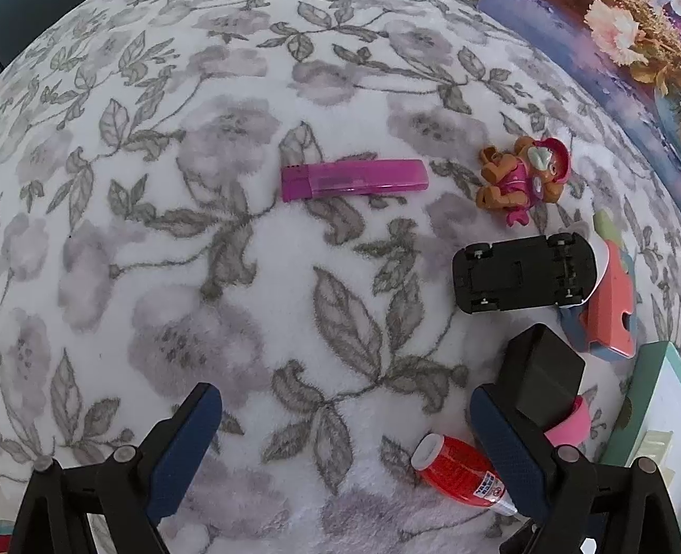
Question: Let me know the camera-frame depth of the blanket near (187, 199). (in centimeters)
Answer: Its depth is about 16.1 centimeters.

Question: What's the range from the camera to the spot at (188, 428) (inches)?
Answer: Close to 3.2 inches.

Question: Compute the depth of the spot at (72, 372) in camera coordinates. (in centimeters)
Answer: The depth is 12.8 centimeters.

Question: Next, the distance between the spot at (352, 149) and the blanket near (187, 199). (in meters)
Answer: Close to 0.098 meters.

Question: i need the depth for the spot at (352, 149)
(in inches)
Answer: Roughly 7.1 inches.

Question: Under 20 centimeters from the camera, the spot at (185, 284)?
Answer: Yes

